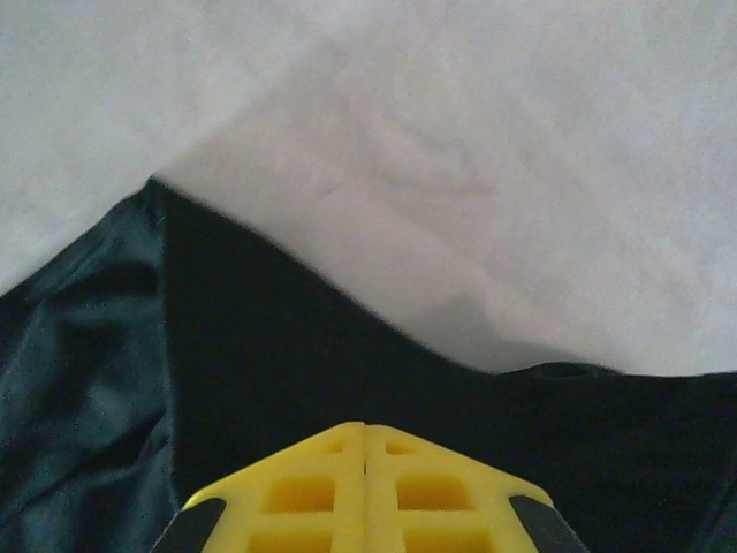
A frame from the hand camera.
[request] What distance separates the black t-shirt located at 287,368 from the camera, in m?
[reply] ~0.207 m
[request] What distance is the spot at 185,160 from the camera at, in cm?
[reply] ~20.7 cm
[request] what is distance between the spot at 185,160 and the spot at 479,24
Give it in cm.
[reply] ~16.0 cm
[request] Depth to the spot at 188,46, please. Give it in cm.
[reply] ~20.3 cm
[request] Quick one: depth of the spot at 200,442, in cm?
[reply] ~18.8 cm
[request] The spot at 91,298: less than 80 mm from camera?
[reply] no
